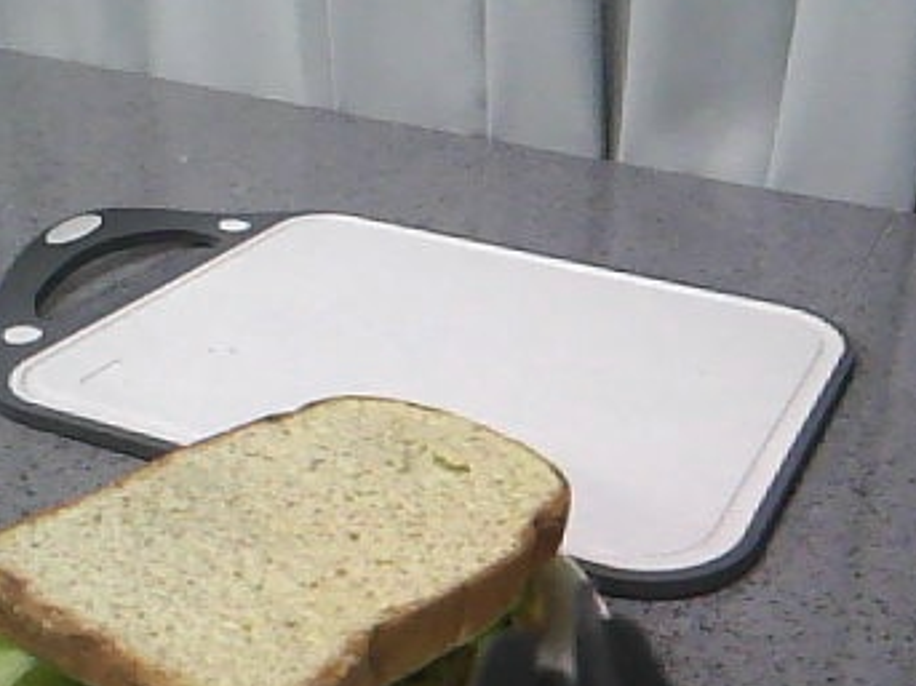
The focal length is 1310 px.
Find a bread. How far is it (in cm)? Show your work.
Location: (297, 559)
Endpoints: (86, 684), (554, 469)
Apparent size = sqrt((554 - 86)^2 + (684 - 469)^2) = 515 px
True size: about 13.9 cm
Depth = focal length * true size / apparent size = 1310 * 13.9 / 515 = 35.4 cm
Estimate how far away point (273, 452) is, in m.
0.384
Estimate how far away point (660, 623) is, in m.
0.418
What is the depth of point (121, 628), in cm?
30.7
